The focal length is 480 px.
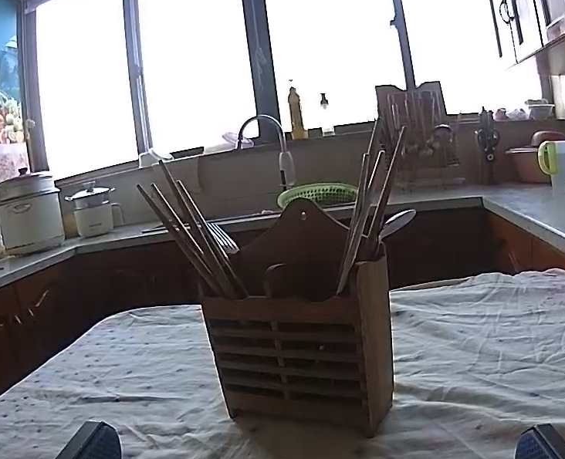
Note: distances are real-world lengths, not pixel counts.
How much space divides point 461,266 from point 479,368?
0.975 m

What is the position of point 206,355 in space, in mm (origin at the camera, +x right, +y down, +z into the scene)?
(-94, 151, 560)

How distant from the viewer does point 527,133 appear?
5.489 ft

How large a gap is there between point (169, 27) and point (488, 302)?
6.677ft

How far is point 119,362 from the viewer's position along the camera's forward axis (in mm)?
563

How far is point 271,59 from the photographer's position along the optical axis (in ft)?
6.651

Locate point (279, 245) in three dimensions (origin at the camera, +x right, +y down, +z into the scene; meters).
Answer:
(-0.003, 0.014, 0.402)

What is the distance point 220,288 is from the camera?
381mm

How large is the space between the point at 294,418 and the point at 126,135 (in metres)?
2.084

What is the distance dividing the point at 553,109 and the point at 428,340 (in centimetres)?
168.5

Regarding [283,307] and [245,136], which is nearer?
[283,307]

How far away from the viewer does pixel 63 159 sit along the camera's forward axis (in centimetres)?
225.1

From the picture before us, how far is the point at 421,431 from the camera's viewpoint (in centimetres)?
31.8

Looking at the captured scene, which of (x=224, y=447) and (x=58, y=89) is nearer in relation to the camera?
(x=224, y=447)

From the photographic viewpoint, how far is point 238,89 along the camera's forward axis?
2077mm

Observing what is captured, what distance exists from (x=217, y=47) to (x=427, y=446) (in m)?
2.070

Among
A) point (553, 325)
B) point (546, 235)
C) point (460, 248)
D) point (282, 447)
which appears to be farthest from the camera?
point (460, 248)

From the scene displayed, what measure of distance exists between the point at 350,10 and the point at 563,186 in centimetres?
124.0

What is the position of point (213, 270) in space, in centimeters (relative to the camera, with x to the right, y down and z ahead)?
(-5.6, 3.2, 38.0)

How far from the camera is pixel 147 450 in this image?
346 millimetres

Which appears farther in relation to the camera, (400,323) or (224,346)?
(400,323)

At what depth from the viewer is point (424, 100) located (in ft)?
5.478

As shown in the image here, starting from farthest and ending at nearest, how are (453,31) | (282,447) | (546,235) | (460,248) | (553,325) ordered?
(453,31), (460,248), (546,235), (553,325), (282,447)
